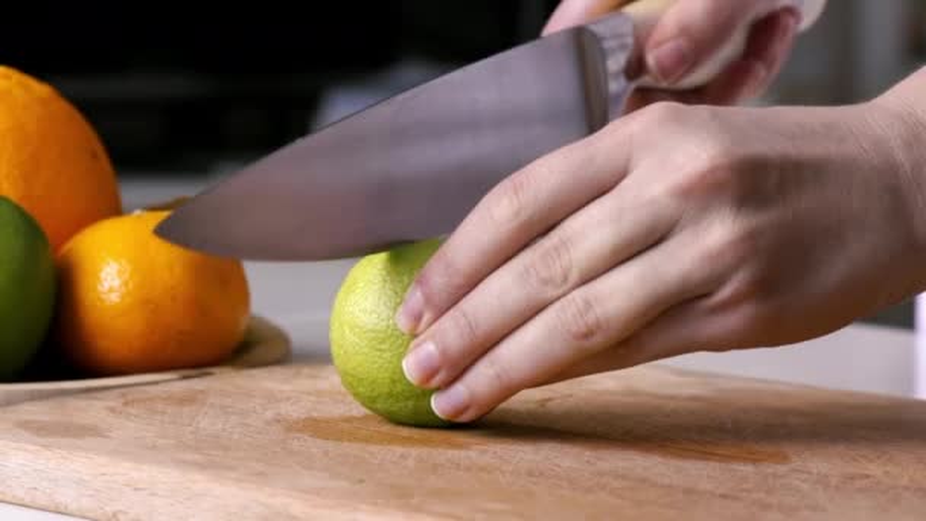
<question>Tell me the distance from the camera to the orange near column 145, row 300. [centimetres] Digits only.</question>
<answer>78.9</answer>
<question>Tell me the distance from the camera to the point at column 596, row 227. [centimetres] Digits only.</question>
<answer>64.4</answer>
<question>Tell me the distance from the camera to the point at column 803, row 131. [centimetres] Digits only.</question>
<answer>64.7</answer>
<question>Tell me the distance from the camera to the point at column 437, row 303. [centimetres] Digits only.</question>
<answer>67.5</answer>
<question>Tell me the distance from the camera to the point at column 474, row 322. [centimetres] Digits only.</question>
<answer>66.6</answer>
